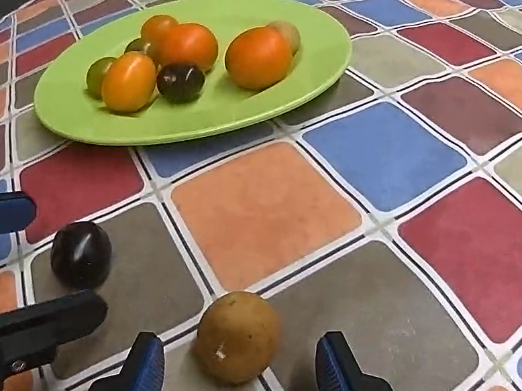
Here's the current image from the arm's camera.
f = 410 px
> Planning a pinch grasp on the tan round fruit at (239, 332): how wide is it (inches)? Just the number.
1.0
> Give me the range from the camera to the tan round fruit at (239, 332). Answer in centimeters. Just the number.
12.1
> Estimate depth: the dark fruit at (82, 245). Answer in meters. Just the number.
0.152
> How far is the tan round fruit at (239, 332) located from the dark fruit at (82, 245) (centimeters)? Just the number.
7.3
